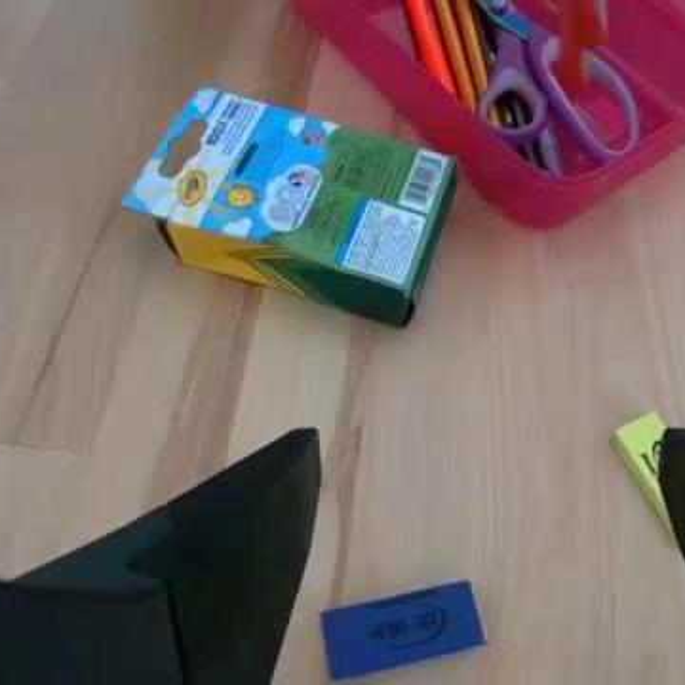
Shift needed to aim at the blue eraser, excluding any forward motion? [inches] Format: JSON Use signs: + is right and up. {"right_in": -0.7, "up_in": -3.8}
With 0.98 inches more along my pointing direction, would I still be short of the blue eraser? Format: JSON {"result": true}
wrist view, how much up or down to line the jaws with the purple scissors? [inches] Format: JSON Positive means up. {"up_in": 2.5}
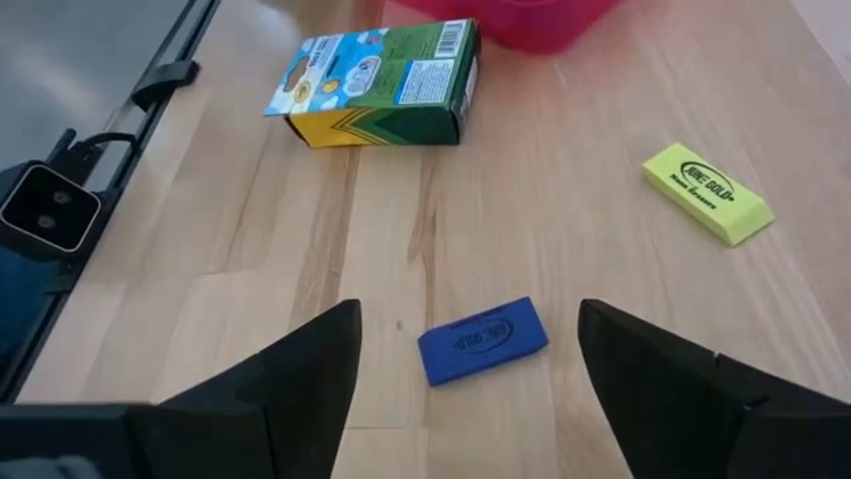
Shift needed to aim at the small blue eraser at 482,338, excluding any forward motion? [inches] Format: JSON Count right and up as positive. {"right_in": 0.4, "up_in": -1.5}
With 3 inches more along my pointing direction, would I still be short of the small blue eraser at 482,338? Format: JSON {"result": false}
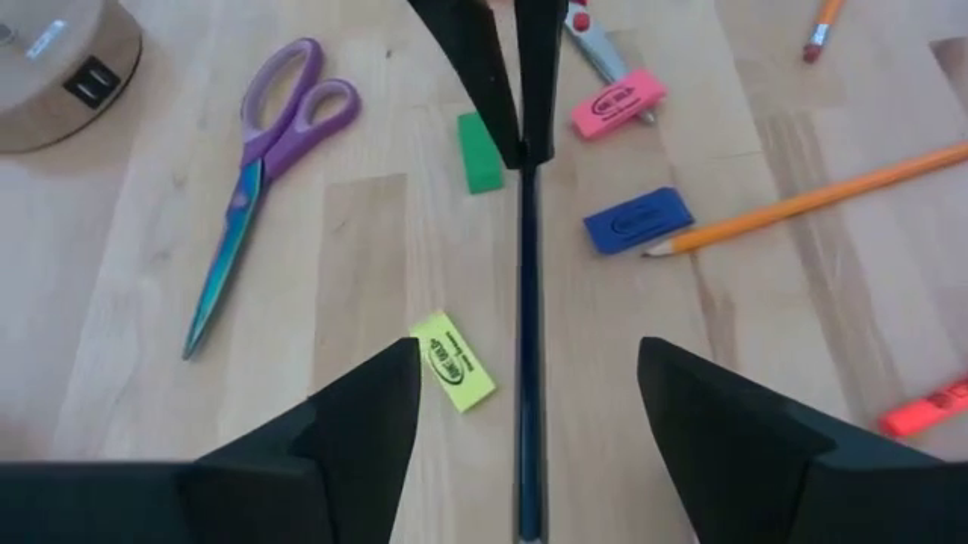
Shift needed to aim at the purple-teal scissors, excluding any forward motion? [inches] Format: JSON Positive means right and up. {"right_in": -5.6, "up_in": 0.6}
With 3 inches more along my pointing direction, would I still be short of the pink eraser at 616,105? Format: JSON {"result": true}
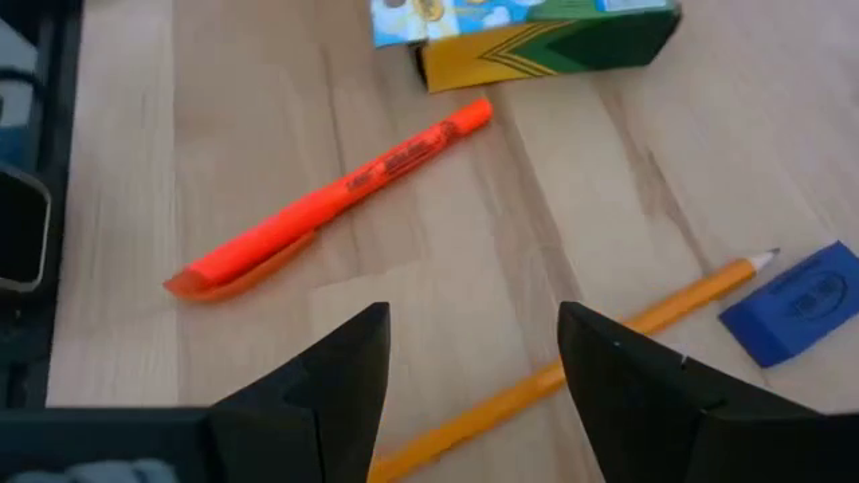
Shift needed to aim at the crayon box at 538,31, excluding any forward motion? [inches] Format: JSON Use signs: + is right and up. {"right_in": 1.2, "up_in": 2.9}
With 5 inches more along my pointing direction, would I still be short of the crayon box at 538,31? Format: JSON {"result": false}
